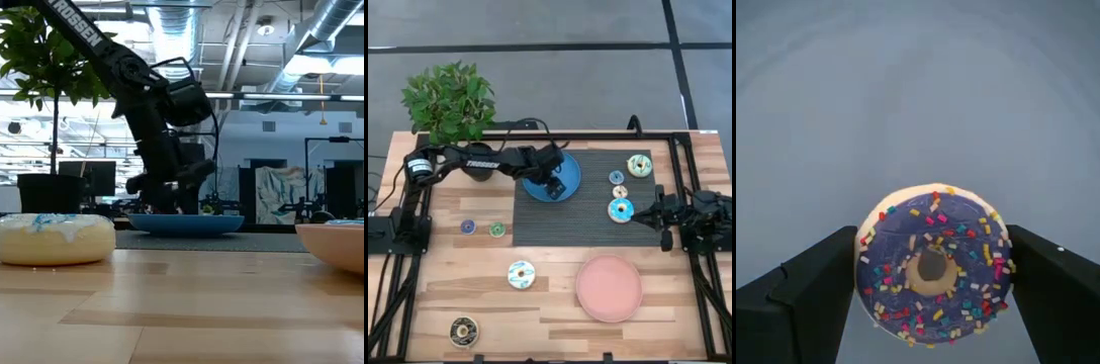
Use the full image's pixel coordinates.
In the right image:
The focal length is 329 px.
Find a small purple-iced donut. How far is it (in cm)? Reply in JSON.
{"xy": [933, 265], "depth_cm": 9.1}
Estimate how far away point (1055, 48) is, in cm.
11.5
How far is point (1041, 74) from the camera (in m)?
0.115
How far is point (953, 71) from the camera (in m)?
0.116
